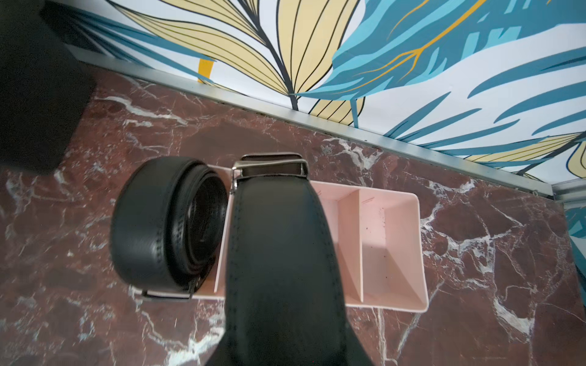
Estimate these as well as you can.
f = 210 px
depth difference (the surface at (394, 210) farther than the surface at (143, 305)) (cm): 4.5
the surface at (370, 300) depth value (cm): 22.6
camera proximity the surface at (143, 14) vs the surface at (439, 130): surface at (143, 14)
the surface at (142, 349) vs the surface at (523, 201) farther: surface at (523, 201)
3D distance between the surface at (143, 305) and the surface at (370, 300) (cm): 25.7
